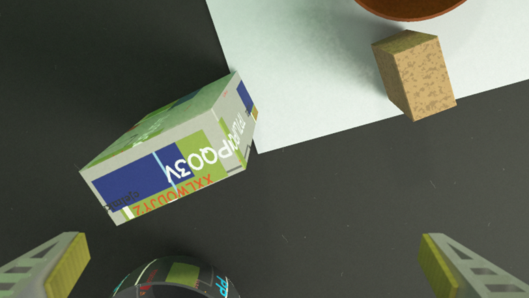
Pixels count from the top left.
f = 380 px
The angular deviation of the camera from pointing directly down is 21 degrees.
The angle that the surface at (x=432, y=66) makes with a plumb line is 90 degrees.
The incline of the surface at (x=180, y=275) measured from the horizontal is 88 degrees.
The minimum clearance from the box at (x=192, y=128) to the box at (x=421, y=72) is 0.12 m.
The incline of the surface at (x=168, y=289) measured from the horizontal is 0 degrees.
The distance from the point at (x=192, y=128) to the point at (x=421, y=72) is 0.17 m.
